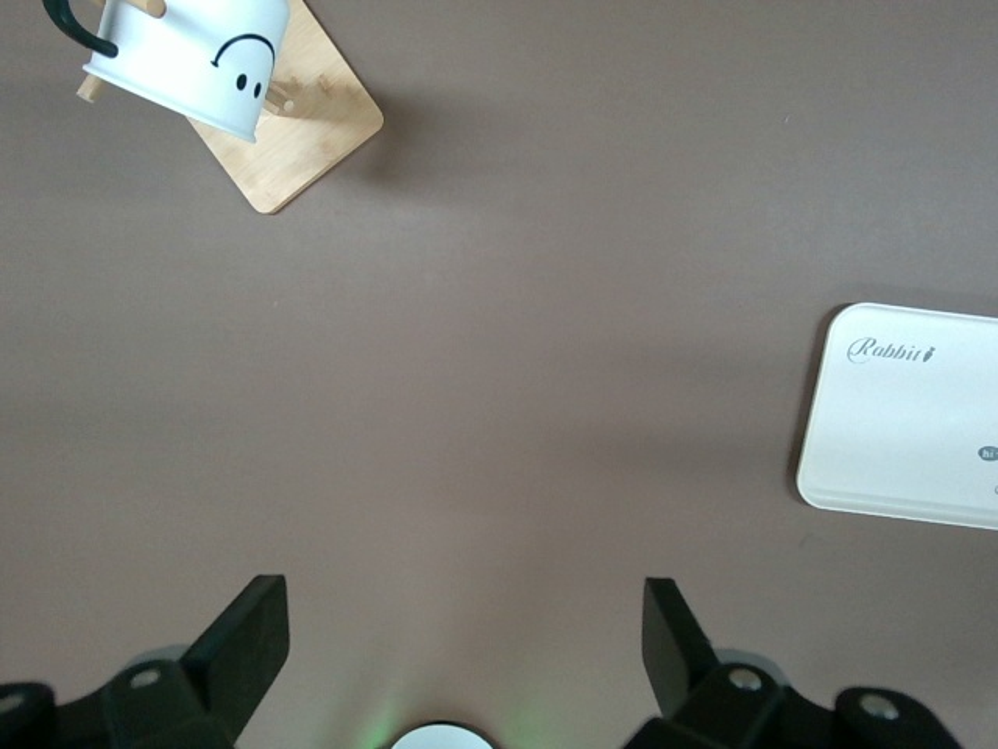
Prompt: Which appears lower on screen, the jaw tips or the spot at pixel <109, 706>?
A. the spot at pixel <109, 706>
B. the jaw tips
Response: A

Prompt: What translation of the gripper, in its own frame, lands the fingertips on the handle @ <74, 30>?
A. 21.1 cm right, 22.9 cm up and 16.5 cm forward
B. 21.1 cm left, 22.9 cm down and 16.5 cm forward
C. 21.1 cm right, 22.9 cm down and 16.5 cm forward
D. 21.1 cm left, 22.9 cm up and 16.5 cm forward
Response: D

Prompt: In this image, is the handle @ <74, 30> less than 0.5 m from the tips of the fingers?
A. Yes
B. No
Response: A

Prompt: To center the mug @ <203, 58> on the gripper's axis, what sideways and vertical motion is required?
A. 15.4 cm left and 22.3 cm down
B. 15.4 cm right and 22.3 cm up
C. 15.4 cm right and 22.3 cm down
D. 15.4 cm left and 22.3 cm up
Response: D

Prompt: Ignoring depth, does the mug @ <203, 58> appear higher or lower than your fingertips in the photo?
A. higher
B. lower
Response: A

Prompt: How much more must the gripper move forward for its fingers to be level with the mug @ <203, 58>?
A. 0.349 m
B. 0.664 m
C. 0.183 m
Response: C

